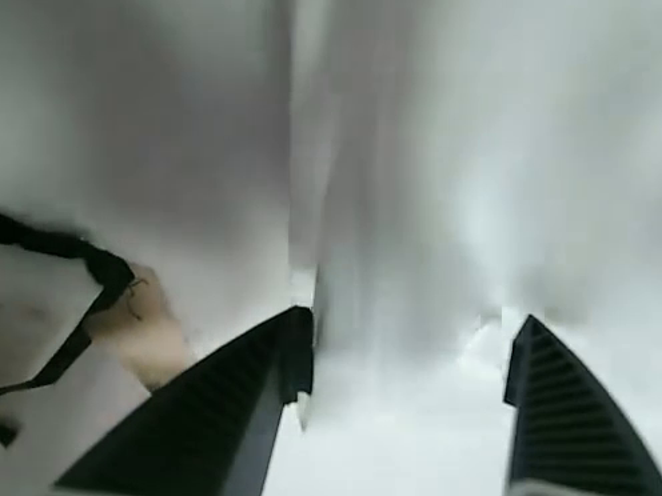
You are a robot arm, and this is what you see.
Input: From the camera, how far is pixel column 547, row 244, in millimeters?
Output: Seen from the camera, pixel column 547, row 244 lies at a depth of 138 mm.
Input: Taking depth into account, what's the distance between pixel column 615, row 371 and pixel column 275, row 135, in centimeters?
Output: Measured point to point, pixel column 615, row 371 and pixel column 275, row 135 are 10.2 cm apart.
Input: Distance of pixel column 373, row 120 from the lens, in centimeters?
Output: In this image, the depth of pixel column 373, row 120 is roughly 12.1 cm.
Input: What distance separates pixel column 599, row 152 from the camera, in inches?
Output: The z-distance from the camera to pixel column 599, row 152 is 5.0 in.
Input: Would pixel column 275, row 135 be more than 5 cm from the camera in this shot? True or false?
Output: true
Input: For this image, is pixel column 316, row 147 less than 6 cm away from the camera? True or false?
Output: false
